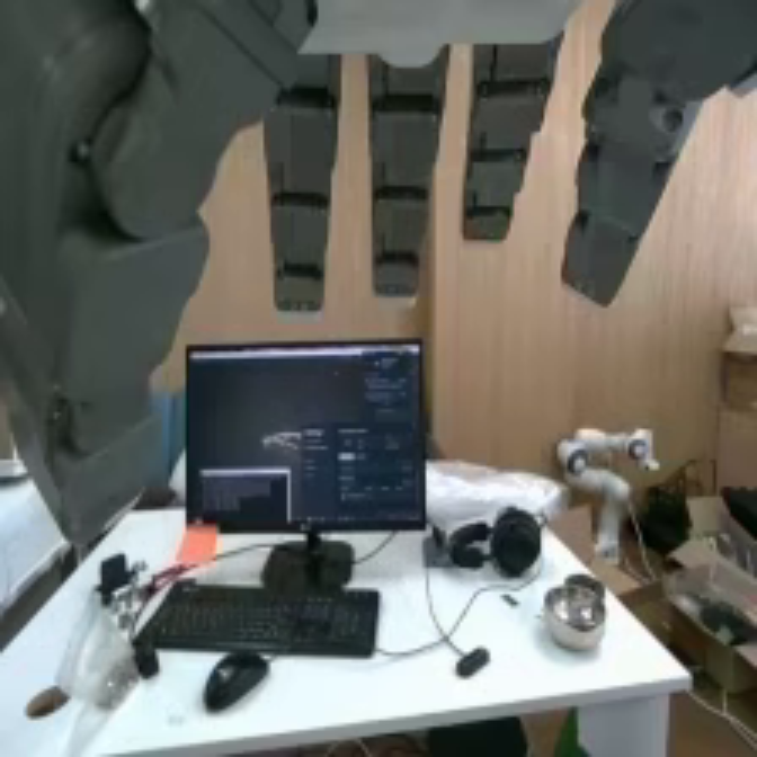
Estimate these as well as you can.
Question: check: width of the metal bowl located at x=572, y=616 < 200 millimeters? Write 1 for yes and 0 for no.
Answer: 1

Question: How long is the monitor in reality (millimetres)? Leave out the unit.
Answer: 534

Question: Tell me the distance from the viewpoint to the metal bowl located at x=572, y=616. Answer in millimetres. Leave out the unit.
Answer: 842

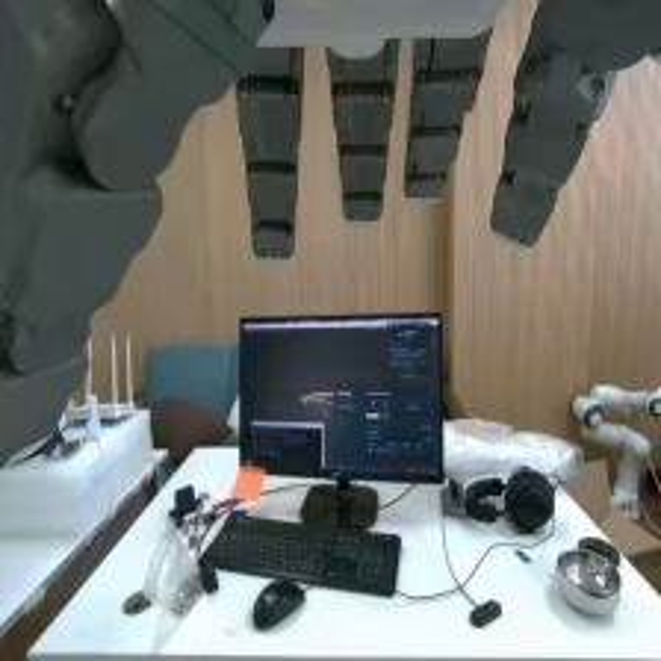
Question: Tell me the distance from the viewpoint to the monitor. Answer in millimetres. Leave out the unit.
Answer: 1059

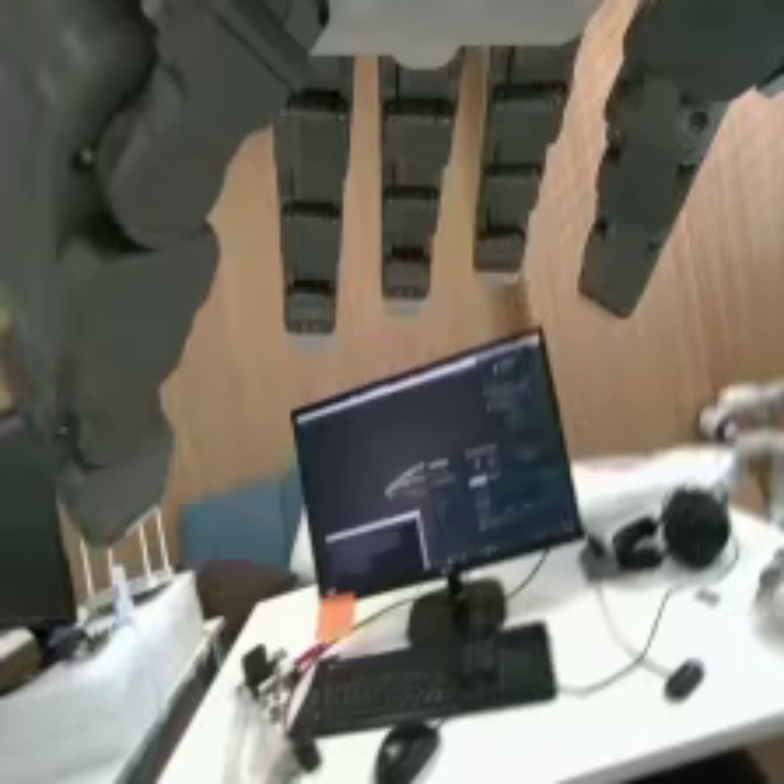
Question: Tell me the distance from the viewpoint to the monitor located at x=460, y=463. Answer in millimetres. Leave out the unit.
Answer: 968

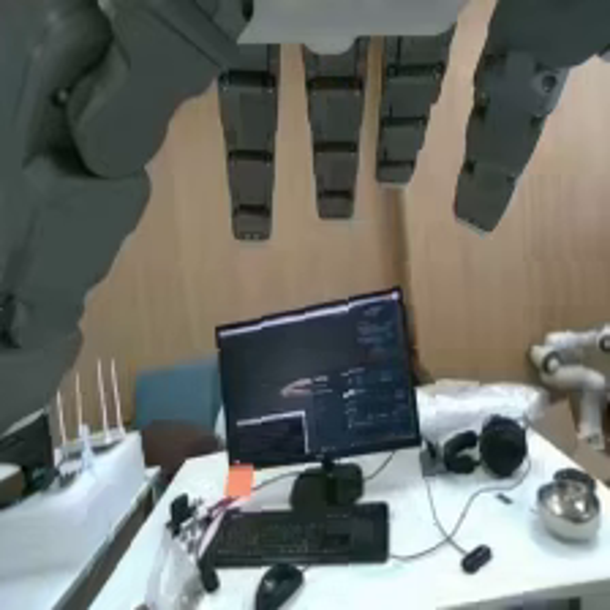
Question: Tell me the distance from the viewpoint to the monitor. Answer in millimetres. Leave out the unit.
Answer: 1035

